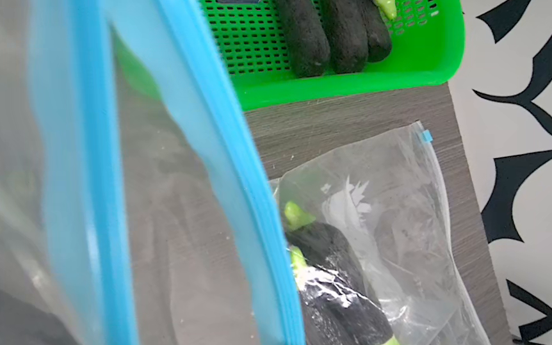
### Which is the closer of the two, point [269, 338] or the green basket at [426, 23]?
point [269, 338]

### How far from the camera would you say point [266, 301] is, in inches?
3.8 inches

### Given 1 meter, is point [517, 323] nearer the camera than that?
yep

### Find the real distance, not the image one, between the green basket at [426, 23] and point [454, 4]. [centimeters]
2.7 centimeters

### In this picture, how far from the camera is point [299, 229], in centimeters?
37.6 centimeters

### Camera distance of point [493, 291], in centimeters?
63.9 centimeters

